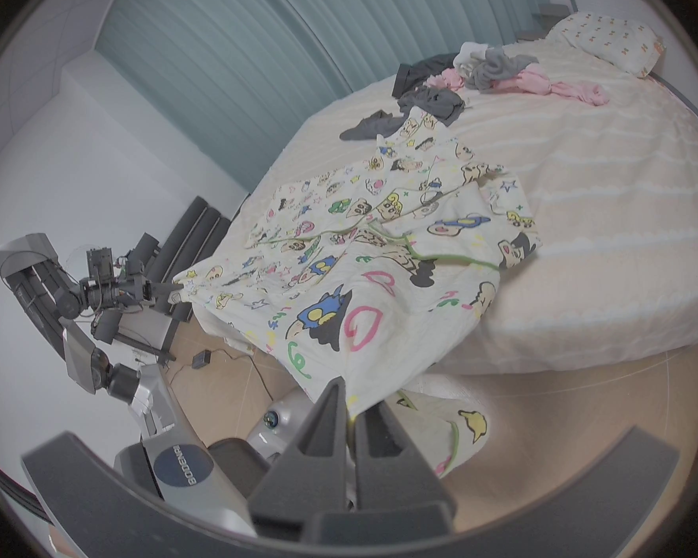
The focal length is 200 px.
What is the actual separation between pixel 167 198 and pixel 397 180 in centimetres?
227.3

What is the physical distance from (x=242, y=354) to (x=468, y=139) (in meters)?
1.252

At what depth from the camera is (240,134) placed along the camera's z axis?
1559mm

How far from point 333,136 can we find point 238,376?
46.89 inches

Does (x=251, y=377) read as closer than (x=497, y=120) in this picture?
No

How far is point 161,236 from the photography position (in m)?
1.464

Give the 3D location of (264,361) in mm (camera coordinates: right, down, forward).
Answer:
(-398, 391, 888)

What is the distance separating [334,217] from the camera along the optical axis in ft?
1.203

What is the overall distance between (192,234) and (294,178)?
5.599 feet

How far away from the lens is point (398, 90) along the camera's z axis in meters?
0.538

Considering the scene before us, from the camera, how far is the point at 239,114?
1.371 meters

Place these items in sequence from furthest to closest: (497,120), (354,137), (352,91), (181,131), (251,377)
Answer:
(181,131) → (352,91) → (251,377) → (354,137) → (497,120)

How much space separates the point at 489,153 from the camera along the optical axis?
0.260 metres

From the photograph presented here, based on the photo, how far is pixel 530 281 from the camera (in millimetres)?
165

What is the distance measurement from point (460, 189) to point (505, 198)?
58mm

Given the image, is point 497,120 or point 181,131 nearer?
point 497,120

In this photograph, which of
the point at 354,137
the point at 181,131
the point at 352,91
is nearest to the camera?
the point at 354,137

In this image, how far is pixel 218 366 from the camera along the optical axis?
41.43 inches

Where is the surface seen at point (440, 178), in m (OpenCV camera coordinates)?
(0.133, -0.144, 0.261)

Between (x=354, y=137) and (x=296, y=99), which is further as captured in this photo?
(x=296, y=99)

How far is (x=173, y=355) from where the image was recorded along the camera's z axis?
1.497 m

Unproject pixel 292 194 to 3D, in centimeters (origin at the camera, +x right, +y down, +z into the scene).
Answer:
(-15.8, -24.0, 53.9)

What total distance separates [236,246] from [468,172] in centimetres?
63.4
